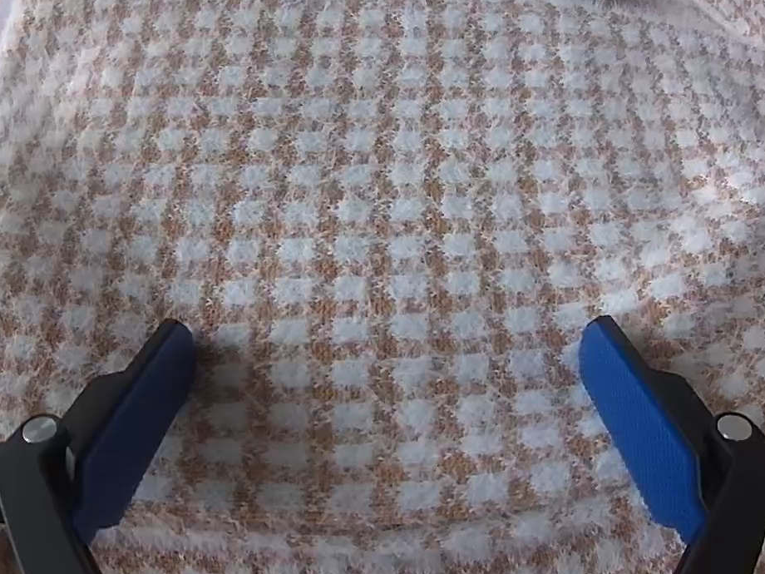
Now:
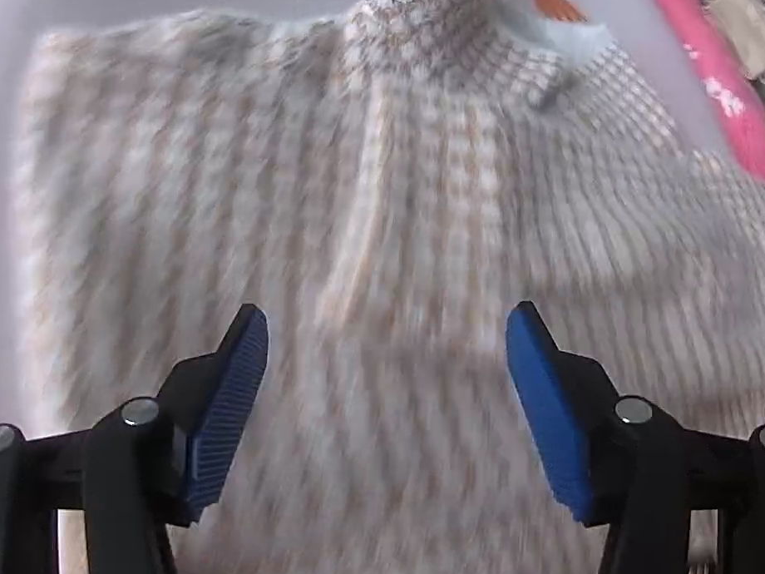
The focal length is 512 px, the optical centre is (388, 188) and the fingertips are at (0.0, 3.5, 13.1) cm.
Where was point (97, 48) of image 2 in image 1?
out of view
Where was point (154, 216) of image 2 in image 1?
[81, 138]
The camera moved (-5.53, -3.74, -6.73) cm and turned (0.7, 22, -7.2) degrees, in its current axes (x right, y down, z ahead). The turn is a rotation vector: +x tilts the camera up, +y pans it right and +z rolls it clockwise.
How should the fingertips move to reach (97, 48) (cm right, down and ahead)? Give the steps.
Same point in image 1: out of view, so can't triangulate
Estimated depth ≈ 16.3 cm
Right of the camera ≈ -10.8 cm
Down from the camera ≈ -5.2 cm
Offset = (right, down, depth) − fingertips = (-10.8, -5.2, 16.3) − (0.0, 3.5, 13.1) = (-10.8, -8.7, 3.2) cm
If I closed now, would that point be between the fingertips? no
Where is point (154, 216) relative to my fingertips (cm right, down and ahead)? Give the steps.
Same point in image 1: (81, 138)
Lens distortion: too large to triangulate
Estimated depth ≈ 15.3 cm
Right of the camera ≈ -7.6 cm
Down from the camera ≈ 0.9 cm
Offset = (right, down, depth) − fingertips = (-7.6, 0.9, 15.3) − (0.0, 3.5, 13.1) = (-7.6, -2.6, 2.2) cm
If I closed now, would that point be between the fingertips? no
